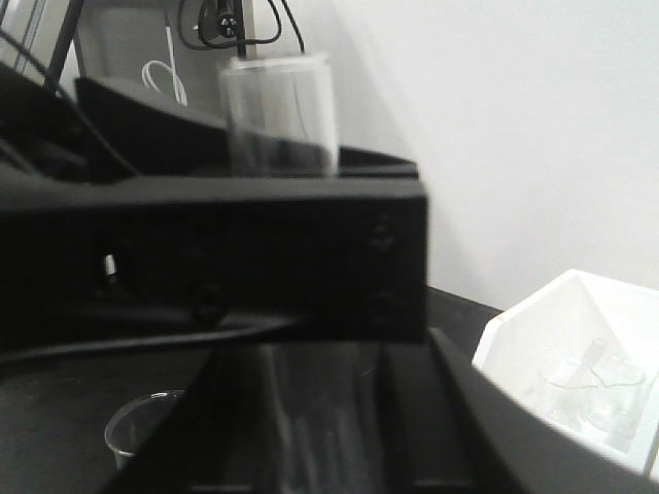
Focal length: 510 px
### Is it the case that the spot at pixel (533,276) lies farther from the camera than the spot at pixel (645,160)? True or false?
True

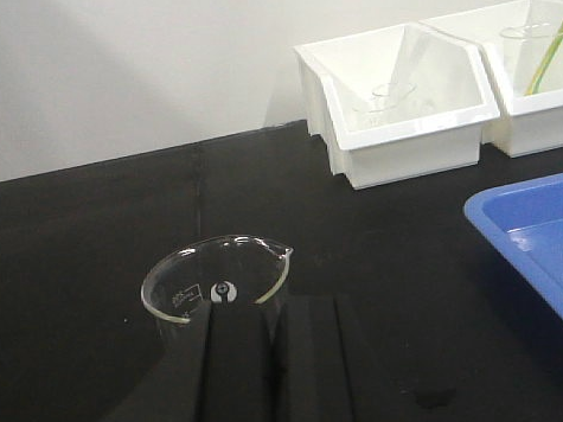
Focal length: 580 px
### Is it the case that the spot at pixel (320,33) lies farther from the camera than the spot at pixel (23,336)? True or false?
True

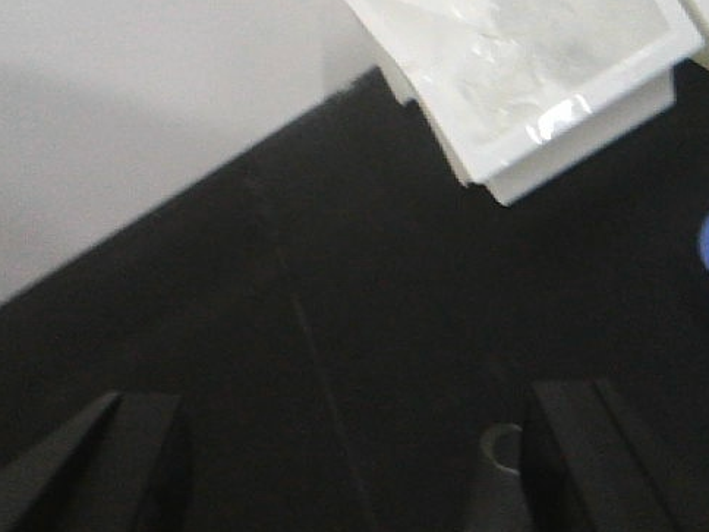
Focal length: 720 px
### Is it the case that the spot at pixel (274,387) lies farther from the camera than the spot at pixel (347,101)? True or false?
False

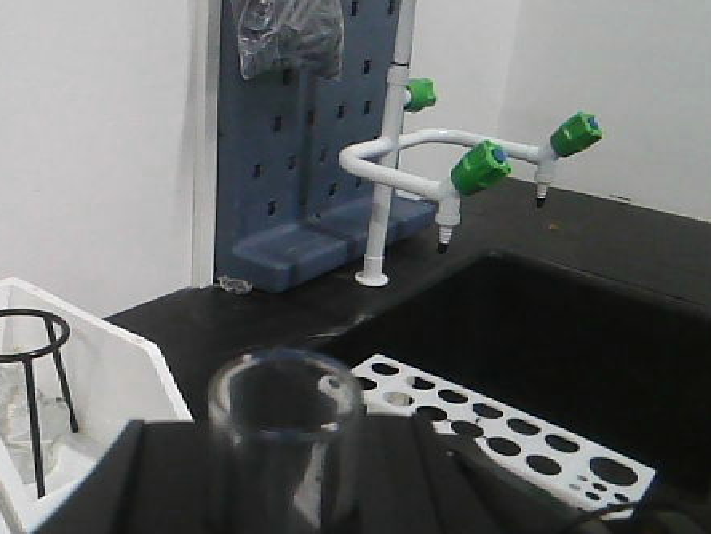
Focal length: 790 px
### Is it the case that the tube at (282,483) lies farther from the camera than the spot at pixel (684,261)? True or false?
False

